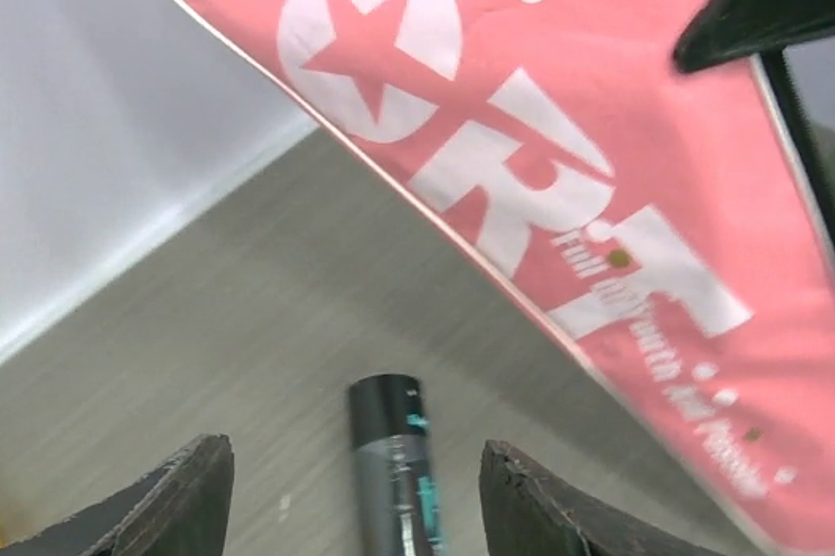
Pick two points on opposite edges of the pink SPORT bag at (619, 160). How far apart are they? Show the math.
Real size ≈ 16.7 cm
Opposite edges: (501, 287), (730, 43)
Size in pixels = √((730 - 501)² + (287 - 43)²) = 335 px
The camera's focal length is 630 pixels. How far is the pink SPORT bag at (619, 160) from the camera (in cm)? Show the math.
Distance = focal length × real size / size in pixels = 630 × 16.7 / 335 = 31.4 cm
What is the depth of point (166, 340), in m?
0.631
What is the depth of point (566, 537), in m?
0.088
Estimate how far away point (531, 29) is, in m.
0.266
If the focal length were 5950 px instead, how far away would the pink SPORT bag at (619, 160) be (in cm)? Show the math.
Distance = focal length × real size / size in pixels = 5950 × 16.7 / 335 = 296.6 cm
